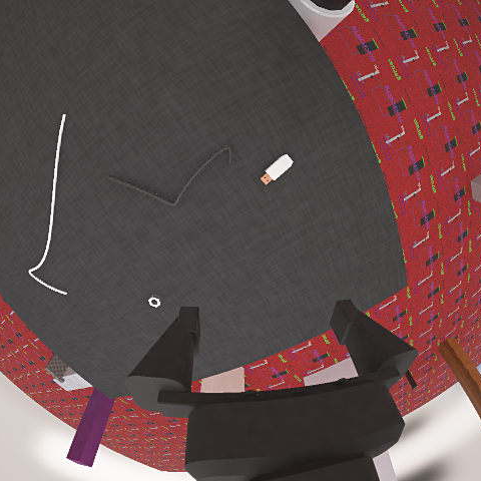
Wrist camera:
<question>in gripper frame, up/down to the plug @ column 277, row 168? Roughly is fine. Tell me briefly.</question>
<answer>Shift 50 mm up to line up.</answer>
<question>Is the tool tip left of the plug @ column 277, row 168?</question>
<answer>yes</answer>
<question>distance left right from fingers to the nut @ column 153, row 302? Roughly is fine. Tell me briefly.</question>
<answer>141 mm to the left, approximately.</answer>
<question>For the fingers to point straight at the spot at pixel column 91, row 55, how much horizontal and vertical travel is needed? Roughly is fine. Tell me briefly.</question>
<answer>I'd say 210 mm to the left and 232 mm up.</answer>
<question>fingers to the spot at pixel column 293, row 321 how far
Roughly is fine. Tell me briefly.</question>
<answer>That's about 333 mm.</answer>
